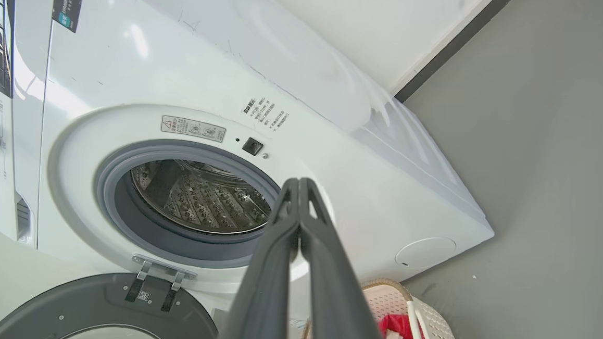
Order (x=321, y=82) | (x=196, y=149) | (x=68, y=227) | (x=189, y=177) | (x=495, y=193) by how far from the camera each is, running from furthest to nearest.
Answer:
(x=189, y=177)
(x=495, y=193)
(x=68, y=227)
(x=321, y=82)
(x=196, y=149)

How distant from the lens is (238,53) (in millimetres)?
275

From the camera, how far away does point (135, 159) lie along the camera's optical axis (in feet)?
1.207

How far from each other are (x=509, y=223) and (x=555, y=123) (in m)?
0.222

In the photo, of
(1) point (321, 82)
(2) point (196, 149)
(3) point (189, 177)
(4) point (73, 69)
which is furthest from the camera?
(3) point (189, 177)

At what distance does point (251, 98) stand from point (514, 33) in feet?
2.591

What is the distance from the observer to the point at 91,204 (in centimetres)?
44.1

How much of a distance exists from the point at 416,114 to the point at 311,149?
670 mm

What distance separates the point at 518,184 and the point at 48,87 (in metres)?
0.771

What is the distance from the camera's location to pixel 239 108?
299 mm

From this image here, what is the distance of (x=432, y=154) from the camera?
23.84 inches

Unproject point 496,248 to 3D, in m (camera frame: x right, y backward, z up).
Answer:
(0.372, -0.487, -0.151)

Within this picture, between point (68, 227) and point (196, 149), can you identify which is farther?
point (68, 227)

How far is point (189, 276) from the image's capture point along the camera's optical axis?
59.6cm

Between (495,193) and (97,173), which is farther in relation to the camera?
(495,193)

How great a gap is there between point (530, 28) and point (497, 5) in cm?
16.1

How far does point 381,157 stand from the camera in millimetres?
353

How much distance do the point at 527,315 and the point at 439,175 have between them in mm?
264

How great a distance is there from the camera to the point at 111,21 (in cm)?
23.9

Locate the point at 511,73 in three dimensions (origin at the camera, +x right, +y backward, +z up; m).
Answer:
(0.523, -0.635, 0.241)

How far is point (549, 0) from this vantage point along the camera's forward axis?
0.625 m

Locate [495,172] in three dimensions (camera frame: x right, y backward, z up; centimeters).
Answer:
(42.1, -55.8, -0.7)

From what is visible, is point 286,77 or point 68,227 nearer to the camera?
point 286,77
